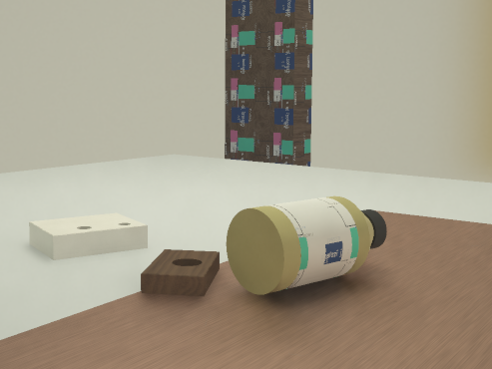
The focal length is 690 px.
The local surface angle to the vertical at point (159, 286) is 0 deg.
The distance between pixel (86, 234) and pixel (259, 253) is 170 mm.
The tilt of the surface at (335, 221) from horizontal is 53 deg.
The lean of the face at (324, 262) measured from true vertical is 17 deg.
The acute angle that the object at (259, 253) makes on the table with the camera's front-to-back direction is 49 deg.
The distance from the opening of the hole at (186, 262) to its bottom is 5 mm.
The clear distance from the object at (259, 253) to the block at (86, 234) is 124 mm.
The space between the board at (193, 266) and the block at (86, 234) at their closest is 61 mm.
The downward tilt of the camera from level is 8 deg.
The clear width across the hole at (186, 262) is 21 mm.
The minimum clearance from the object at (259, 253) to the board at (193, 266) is 13 mm.
